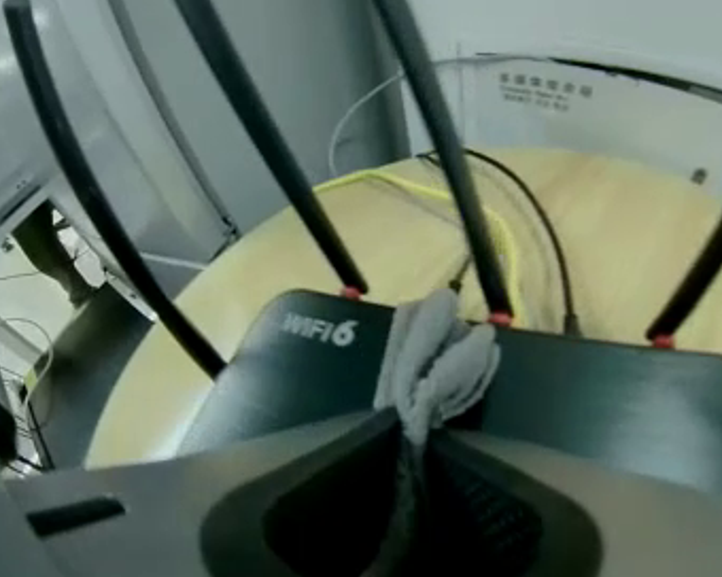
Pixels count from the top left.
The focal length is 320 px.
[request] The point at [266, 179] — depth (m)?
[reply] 0.401 meters.
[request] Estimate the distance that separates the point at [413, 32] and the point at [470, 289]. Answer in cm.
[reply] 15.9 centimeters.
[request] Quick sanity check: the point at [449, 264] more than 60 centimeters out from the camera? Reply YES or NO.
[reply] NO.
